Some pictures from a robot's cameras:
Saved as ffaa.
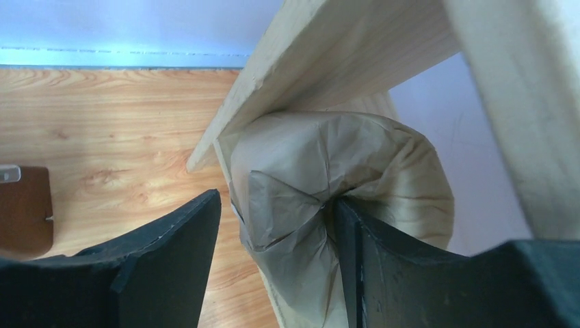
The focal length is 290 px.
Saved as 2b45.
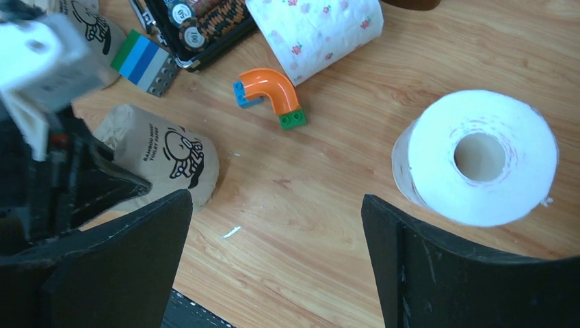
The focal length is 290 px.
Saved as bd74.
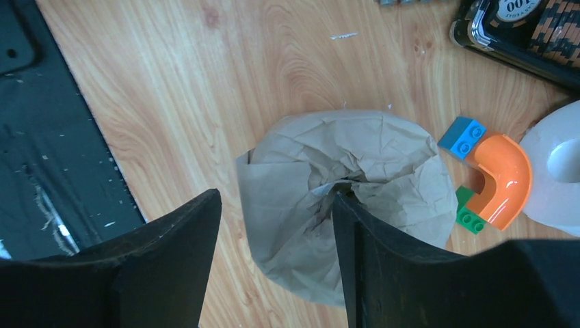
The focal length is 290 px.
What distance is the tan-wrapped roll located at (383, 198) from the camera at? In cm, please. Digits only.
14.0
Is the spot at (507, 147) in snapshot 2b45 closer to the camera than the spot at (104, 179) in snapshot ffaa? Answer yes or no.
yes
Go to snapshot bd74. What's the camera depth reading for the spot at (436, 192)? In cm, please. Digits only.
14.0
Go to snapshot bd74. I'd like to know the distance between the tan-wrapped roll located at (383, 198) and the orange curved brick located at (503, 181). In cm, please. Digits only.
16.9
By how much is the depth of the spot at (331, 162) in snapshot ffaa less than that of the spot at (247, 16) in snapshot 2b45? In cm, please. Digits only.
25.8
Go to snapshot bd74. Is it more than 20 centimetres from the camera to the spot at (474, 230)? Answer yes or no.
yes
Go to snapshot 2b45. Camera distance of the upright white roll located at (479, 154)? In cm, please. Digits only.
24.4
